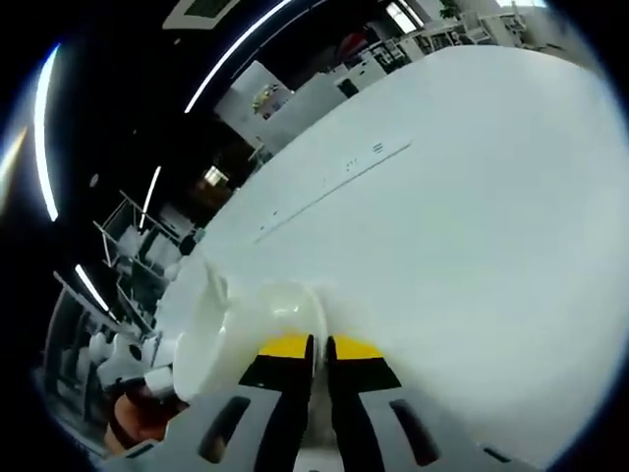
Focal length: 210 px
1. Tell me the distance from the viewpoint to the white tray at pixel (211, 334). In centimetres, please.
23.5 cm.
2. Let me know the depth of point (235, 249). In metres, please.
0.413 m.
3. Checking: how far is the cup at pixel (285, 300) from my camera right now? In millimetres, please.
163 mm.
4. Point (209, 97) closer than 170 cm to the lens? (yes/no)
No.
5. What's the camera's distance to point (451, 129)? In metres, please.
0.166 m.
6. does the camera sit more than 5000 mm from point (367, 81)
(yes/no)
No.
